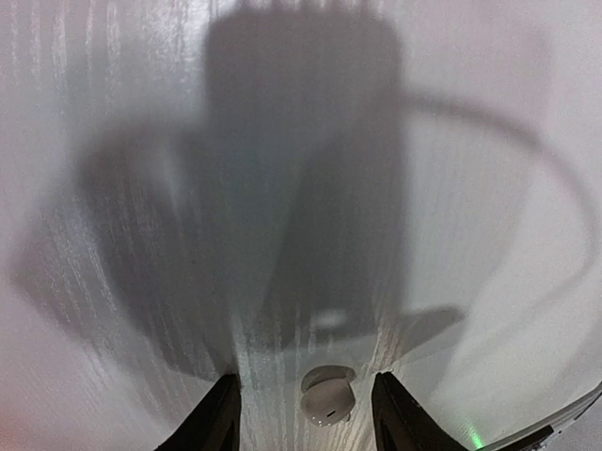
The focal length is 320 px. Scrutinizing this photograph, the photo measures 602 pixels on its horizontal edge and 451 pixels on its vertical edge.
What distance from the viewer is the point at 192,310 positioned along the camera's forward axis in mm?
77

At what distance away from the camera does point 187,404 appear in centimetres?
9.8

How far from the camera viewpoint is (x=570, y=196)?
0.261 ft

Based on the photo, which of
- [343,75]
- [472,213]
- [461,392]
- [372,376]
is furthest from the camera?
[461,392]

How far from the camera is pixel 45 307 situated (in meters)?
0.070

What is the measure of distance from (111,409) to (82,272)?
7.2 centimetres

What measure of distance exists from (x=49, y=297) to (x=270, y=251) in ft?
0.213

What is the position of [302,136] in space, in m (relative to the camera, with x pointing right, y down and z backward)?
(0.000, -0.017, -0.060)

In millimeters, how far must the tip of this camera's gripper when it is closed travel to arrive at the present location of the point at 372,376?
26

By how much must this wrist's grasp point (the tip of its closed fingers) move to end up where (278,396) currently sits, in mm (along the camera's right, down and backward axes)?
(-9, 8, -8)

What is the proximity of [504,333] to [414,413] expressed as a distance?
2.75 inches

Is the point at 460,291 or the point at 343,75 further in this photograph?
the point at 460,291

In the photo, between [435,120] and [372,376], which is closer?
[435,120]

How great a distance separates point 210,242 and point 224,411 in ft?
0.150

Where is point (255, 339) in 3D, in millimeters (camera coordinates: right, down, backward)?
(-13, 32, -85)

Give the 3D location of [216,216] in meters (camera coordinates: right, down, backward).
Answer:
(-0.018, -0.002, -0.065)

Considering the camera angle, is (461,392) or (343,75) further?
(461,392)

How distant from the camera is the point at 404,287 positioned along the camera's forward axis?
84 millimetres

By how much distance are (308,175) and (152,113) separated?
3.3cm

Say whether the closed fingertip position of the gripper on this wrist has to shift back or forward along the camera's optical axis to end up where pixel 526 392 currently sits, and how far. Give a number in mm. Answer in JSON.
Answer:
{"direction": "forward", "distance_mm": 64}

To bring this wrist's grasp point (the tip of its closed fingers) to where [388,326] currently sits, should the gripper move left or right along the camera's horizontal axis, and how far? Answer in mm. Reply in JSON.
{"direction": "right", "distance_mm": 25}

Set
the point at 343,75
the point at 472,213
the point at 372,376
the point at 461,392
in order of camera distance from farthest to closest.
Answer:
the point at 461,392
the point at 372,376
the point at 472,213
the point at 343,75

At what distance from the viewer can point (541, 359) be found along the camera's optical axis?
0.135 meters

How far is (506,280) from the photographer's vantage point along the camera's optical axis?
92 millimetres

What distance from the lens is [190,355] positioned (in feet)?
0.279

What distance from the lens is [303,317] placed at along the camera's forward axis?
0.272 feet

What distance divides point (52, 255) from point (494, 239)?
0.390ft
